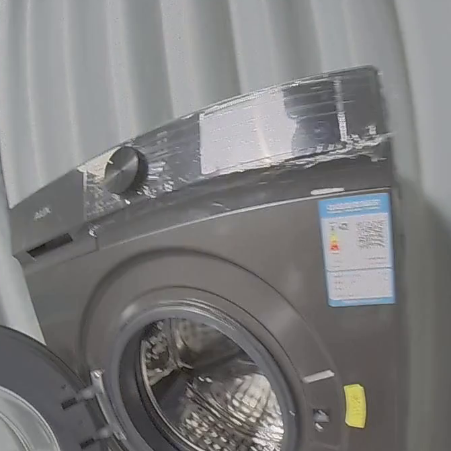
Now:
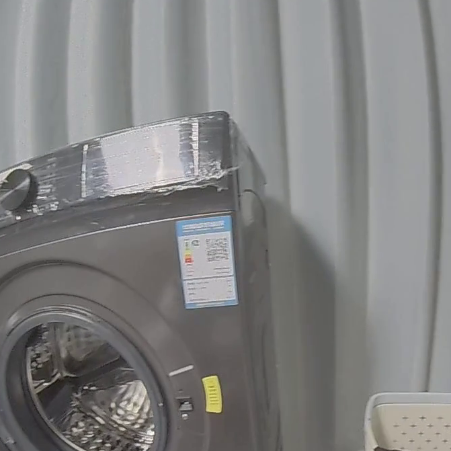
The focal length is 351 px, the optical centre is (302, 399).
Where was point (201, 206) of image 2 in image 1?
[350, 182]
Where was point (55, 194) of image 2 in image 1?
[169, 173]
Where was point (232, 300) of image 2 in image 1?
[388, 297]
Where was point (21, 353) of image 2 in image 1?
[135, 348]
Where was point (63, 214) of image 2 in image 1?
[180, 196]
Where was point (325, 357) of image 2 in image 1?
out of view
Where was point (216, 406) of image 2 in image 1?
[358, 420]
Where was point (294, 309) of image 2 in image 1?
[425, 299]
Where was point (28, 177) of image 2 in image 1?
[136, 155]
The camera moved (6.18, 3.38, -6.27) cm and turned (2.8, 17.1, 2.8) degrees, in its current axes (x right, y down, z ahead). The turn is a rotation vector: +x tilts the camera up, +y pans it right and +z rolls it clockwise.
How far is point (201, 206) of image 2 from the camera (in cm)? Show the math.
In image 1: (350, 182)
Lens distortion: too large to triangulate
Estimated depth ≈ 37.3 cm
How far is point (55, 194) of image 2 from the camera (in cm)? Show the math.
In image 1: (169, 173)
Lens distortion: too large to triangulate
Estimated depth ≈ 35.0 cm
